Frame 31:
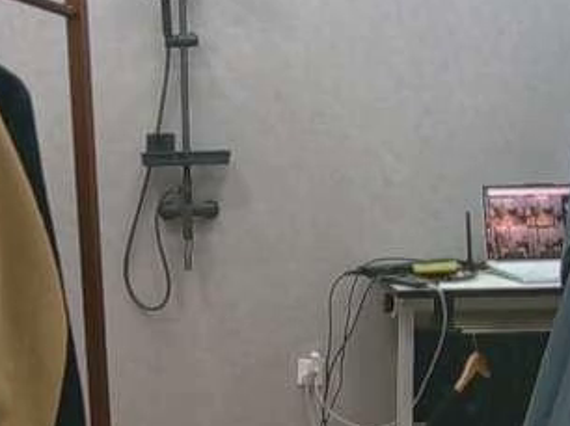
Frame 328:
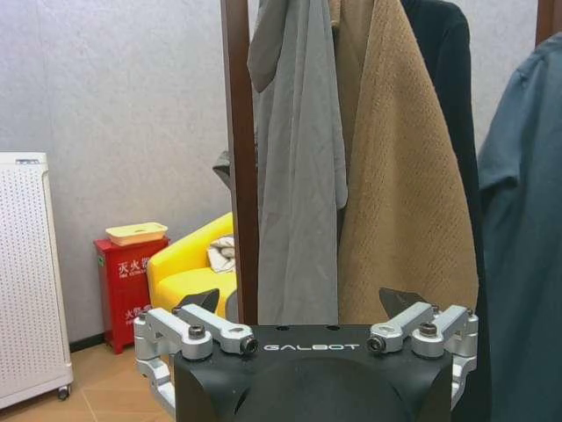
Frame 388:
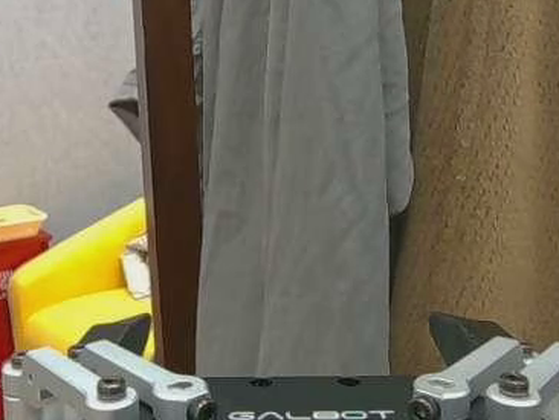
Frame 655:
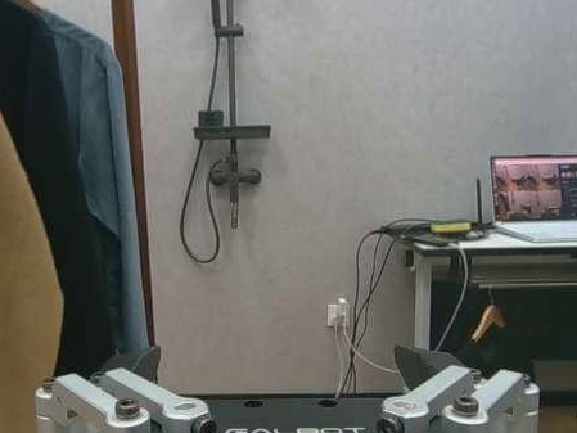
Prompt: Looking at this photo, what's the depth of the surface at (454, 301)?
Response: 168 centimeters.

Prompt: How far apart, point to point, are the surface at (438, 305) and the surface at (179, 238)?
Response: 98 centimeters.

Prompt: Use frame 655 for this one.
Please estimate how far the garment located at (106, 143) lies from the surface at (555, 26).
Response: 178 centimeters.

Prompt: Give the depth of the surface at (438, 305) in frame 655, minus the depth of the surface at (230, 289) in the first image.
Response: -66 centimeters.

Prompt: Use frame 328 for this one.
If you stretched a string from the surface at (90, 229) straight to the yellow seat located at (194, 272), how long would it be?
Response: 61 centimeters.

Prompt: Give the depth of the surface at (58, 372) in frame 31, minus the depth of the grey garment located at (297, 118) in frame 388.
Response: 73 centimeters.

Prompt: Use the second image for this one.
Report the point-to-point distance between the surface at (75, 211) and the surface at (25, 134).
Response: 42 centimeters.

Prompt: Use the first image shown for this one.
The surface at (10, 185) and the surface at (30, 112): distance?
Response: 17 centimeters.

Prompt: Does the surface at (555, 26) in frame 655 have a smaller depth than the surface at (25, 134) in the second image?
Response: No.

